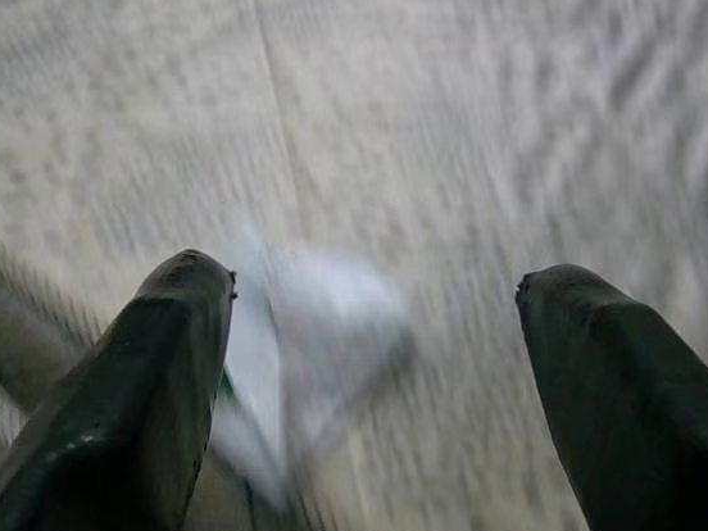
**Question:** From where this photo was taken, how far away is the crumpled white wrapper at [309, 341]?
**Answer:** 19.9 centimeters

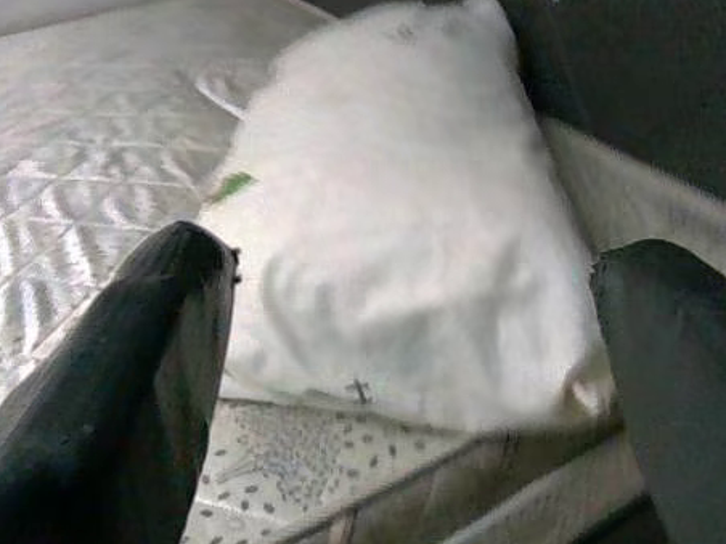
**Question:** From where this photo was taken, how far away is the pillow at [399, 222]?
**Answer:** 46.3 centimeters

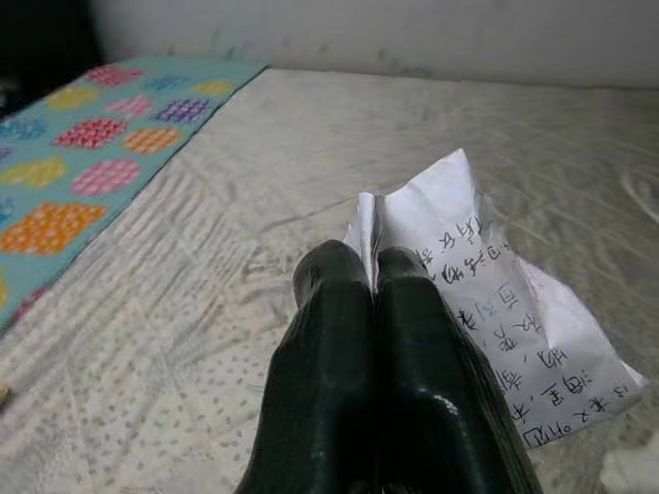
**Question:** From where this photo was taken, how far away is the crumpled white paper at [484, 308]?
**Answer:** 10.2 centimeters

